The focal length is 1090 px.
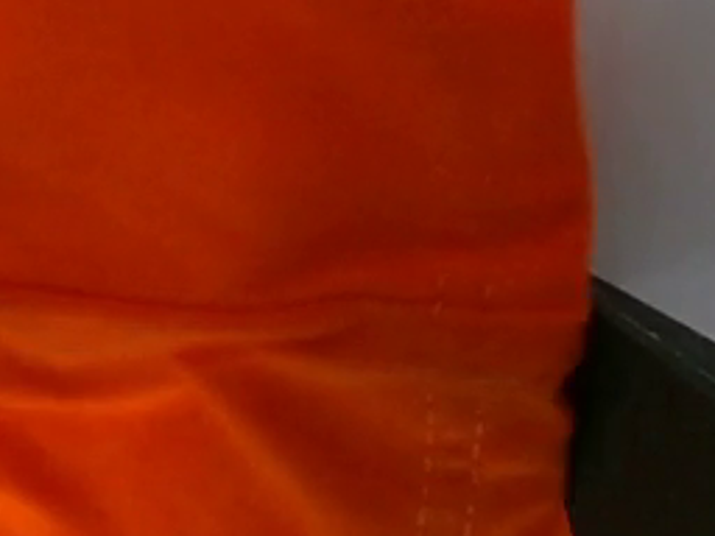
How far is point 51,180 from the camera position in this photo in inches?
5.82

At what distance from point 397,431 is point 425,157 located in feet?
0.114

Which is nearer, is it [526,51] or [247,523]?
[526,51]

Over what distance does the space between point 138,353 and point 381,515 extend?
0.127 ft

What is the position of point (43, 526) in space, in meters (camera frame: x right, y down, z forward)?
(-0.049, 0.040, 0.168)

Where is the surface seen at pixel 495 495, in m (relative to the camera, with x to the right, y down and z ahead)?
(0.017, 0.028, 0.141)

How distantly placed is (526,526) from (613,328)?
0.031 meters

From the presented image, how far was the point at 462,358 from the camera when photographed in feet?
0.454

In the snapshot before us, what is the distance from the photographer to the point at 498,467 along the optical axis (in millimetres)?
140

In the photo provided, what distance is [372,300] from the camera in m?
0.140

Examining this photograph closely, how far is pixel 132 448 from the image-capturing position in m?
0.160

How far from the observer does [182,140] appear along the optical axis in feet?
0.466

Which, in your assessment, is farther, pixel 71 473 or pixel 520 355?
pixel 71 473

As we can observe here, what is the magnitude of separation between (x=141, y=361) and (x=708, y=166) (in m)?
0.078

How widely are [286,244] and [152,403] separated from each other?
0.033 m

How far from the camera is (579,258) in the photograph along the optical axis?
0.135m

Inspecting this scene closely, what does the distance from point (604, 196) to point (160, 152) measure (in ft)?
0.191

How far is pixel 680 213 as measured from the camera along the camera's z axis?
14.4 cm

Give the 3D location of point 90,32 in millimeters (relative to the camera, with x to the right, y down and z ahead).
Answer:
(-36, -32, 143)

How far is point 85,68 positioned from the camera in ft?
0.473
